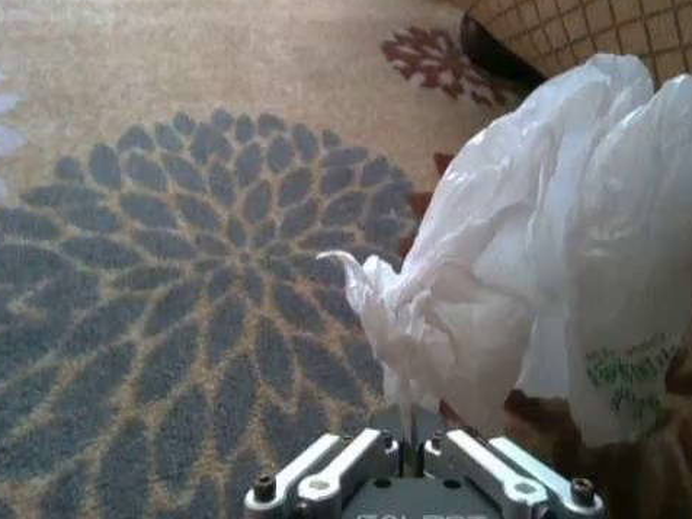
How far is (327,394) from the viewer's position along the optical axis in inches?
11.93

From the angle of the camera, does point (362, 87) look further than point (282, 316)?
Yes

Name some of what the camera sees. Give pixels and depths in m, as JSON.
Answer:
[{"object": "white plastic bag", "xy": [573, 258], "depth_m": 0.223}]

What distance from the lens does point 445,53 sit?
70.8cm

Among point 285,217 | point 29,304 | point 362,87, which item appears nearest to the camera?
point 29,304

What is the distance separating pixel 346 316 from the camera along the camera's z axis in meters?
0.35

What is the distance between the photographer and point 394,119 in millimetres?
548

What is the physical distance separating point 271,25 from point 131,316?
0.45m

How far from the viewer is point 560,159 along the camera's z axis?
22.1cm

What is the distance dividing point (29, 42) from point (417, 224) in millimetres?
466

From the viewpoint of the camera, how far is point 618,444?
0.30m

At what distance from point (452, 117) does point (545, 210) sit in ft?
1.20

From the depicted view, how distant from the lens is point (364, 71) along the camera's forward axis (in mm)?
620

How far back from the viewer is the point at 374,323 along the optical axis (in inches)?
9.79

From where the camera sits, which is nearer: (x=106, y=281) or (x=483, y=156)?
(x=483, y=156)

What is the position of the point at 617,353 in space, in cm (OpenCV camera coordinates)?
(14.3, 3.7, 23.8)

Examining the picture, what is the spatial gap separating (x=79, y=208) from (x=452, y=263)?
0.31 meters

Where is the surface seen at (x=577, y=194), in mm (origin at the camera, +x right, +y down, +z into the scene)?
(109, -23, 215)
